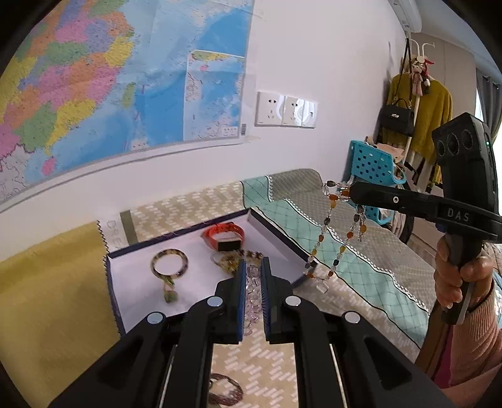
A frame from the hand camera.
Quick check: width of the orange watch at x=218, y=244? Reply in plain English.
About 0.075 m across.
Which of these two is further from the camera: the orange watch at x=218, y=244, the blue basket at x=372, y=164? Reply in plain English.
I'd go with the blue basket.
